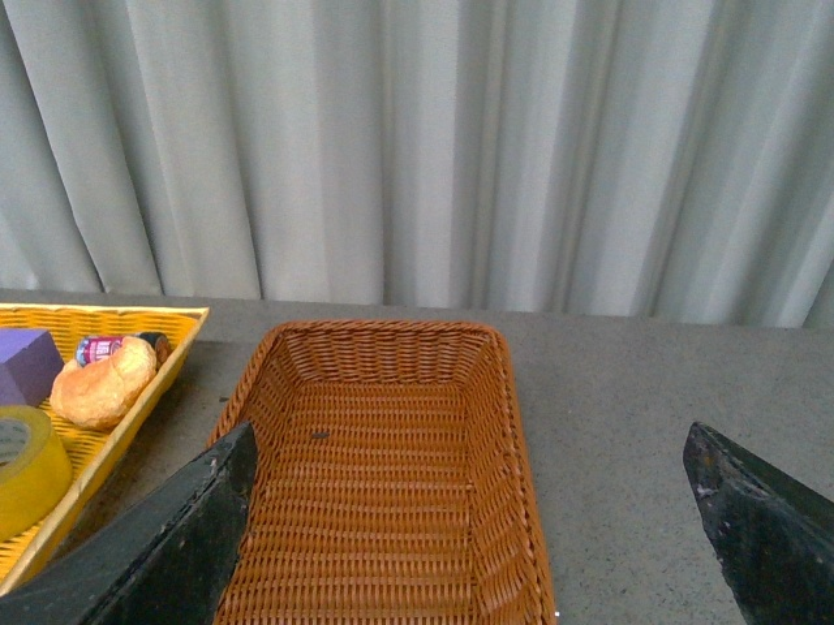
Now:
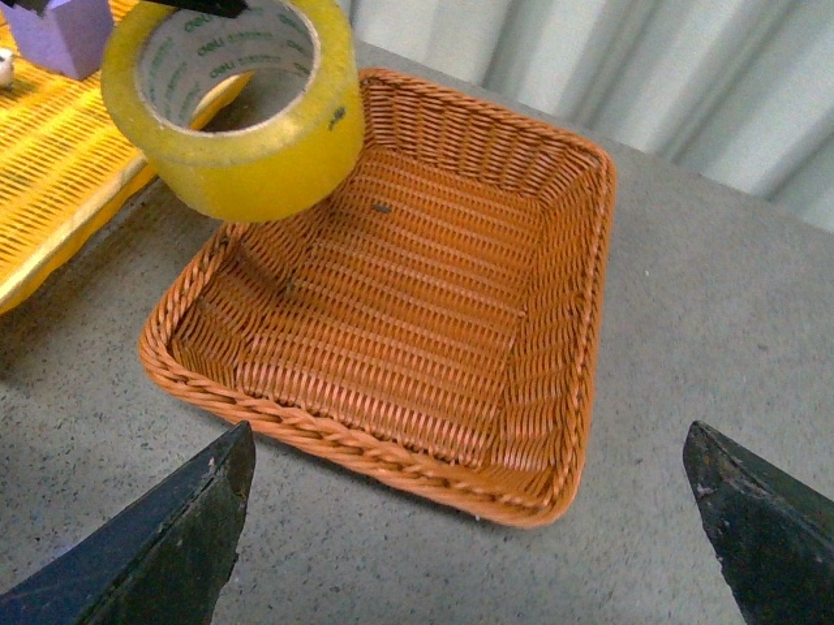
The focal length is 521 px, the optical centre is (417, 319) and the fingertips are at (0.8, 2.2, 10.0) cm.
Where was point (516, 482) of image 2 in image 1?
out of view
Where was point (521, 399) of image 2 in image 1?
[489, 568]
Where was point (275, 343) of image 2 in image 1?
[247, 595]
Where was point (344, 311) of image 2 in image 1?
[307, 541]
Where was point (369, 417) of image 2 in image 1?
out of view
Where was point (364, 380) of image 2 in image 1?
[342, 603]
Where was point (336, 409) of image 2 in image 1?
out of view
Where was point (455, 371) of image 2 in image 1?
[423, 563]
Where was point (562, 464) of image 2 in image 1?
[535, 619]
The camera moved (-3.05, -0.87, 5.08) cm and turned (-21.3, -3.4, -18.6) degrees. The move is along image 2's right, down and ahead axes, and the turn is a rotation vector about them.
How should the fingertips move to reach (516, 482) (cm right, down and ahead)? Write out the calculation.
Match in image 1: out of view, so can't triangulate
Estimated depth ≈ 28.2 cm
Right of the camera = (x − centre x) × depth ÷ focal length = (516 − 417) × 28.2 ÷ 521 = 5.4 cm
Down from the camera = (y − centre y) × depth ÷ focal length = (482 − 319) × 28.2 ÷ 521 = 8.8 cm
Offset = (right, down, depth) − fingertips = (5.4, 8.8, 28.2) − (0.8, 2.2, 10.0) = (4.6, 6.6, 18.2) cm
If I closed now, would that point be between the fingertips? no
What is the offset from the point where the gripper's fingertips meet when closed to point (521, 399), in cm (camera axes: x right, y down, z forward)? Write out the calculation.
Match in image 1: (489, 568)
Lens distortion: small
With the camera's turn undone = (489, 568) rotated by (21.3, 3.4, 18.6) degrees = (466, 375)
Parallax in x = 466 − 521 = -55 px
Pixels from centre = 466 − 417 = 49 px
Depth = (focal length × move right − pixels from centre × move ahead) ÷ parallax = (521 × (-3.05) − 49 × 5.08) ÷ (-55) = (-1589.05 − 248.92) ÷ (-55) = -1837.97 ÷ (-55) = 33.4 cm
Right of the camera = (x − centre x) × depth ÷ focal length = (521 − 417) × 33.4 ÷ 521 = 6.7 cm
Down from the camera = (y − centre y) × depth ÷ focal length = (399 − 319) × 33.4 ÷ 521 = 5.1 cm
Offset = (right, down, depth) − fingertips = (6.7, 5.1, 33.4) − (0.8, 2.2, 10.0) = (5.9, 2.9, 23.4) cm
If I closed now, would that point be between the fingertips? no
